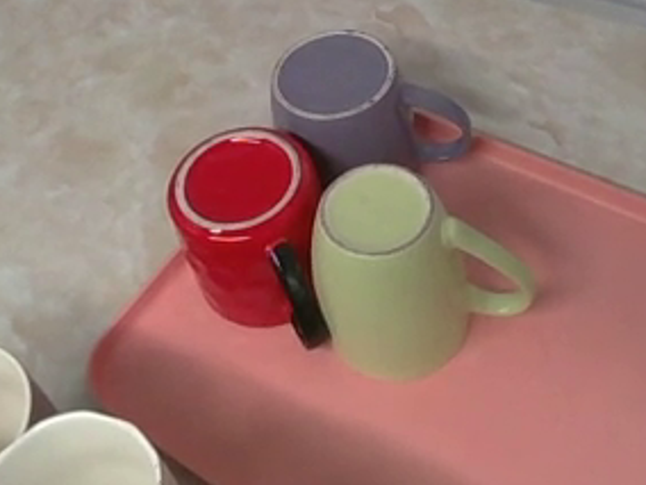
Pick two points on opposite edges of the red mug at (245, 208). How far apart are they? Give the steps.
Actual span ≈ 11.2 cm
Edges: (244, 128), (247, 324)
Apparent span = √((247 - 244)² + (324 - 128)²) = 196 px
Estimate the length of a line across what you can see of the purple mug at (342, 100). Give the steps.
Actual span ≈ 10.7 cm
Edges: (284, 54), (419, 162)
Apparent span = √((419 - 284)² + (162 - 54)²) = 173 px
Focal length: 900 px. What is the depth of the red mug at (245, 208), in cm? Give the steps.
Depth = focal length × actual span / apparent span = 900 × 11.2 / 196 = 51.4 cm
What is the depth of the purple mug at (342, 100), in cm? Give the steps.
Depth = focal length × actual span / apparent span = 900 × 10.7 / 173 = 55.7 cm
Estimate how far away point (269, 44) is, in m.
0.69
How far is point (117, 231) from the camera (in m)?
0.59
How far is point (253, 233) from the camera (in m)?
0.47
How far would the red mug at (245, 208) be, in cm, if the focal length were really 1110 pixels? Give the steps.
Depth = focal length × actual span / apparent span = 1110 × 11.2 / 196 = 63.4 cm
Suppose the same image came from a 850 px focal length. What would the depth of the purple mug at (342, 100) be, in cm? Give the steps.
Depth = focal length × actual span / apparent span = 850 × 10.7 / 173 = 52.6 cm
